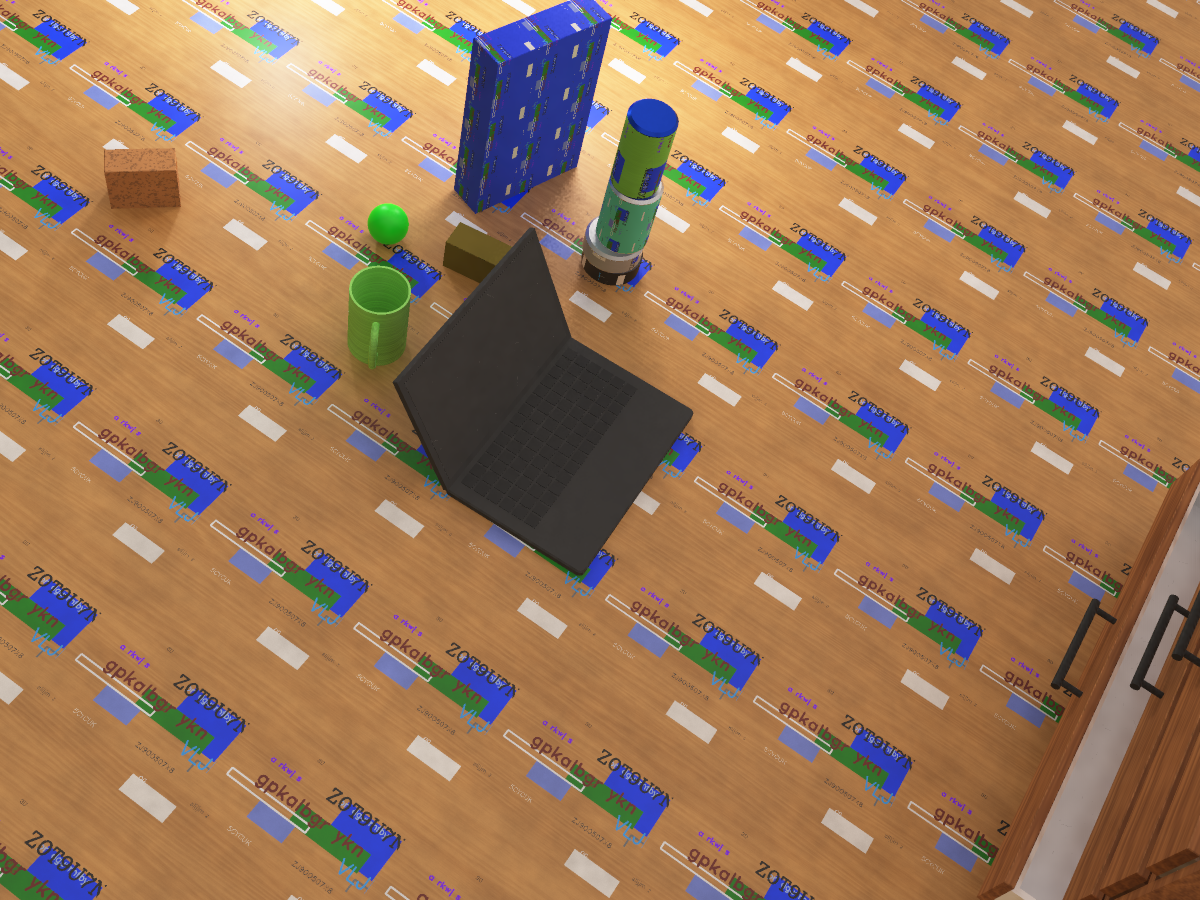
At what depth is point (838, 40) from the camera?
226.9 centimetres

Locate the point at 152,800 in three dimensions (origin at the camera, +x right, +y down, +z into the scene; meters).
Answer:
(-0.478, 0.375, 1.423)

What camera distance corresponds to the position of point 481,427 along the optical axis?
1.70m

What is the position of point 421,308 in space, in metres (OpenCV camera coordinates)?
(-0.244, -0.193, 1.821)

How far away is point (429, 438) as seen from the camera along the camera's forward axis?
161.6 centimetres

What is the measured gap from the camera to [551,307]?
5.814 feet

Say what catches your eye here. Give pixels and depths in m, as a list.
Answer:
- box (142, 178): 1.775 m
- can (626, 220): 1.781 m

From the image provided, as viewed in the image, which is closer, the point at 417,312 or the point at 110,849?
the point at 110,849

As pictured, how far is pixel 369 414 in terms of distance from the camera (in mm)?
1719

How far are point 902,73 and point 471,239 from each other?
2.886ft

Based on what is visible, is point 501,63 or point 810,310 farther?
point 810,310

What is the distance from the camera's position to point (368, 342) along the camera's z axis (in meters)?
1.72

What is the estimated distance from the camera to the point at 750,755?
1.57 m

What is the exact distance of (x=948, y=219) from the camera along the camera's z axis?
2094 millimetres

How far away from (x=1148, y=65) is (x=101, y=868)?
2.13m

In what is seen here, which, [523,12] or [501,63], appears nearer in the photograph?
[501,63]

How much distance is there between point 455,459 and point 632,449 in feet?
0.78

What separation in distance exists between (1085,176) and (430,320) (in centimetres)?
113.9
